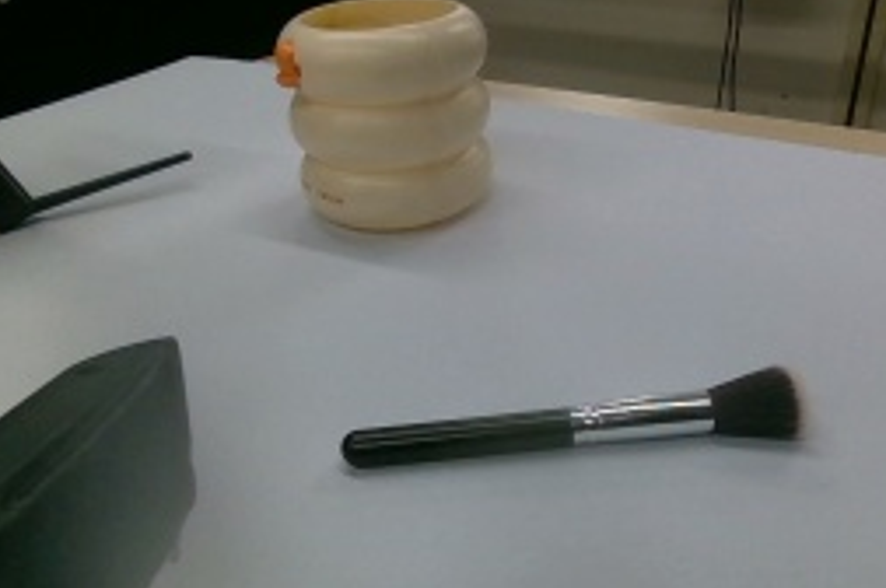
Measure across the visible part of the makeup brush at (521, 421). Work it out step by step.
True size ≈ 14.3 cm
Edge pixels: (350, 433), (797, 402)
Size in the image = √((797 - 350)² + (433 - 402)²) = 448 px
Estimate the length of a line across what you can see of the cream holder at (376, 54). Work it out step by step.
True size ≈ 9.4 cm
Edge pixels: (292, 113), (485, 113)
Size in the image = 485 - 292 = 193 px
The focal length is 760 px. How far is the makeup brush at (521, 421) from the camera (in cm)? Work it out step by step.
Distance = focal length × true size / size in the image = 760 × 14.3 / 448 = 24.3 cm
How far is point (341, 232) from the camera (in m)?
0.389
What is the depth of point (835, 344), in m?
0.286
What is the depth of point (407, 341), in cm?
30.6
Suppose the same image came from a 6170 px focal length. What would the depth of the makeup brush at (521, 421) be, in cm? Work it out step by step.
Distance = focal length × true size / size in the image = 6170 × 14.3 / 448 = 196.9 cm
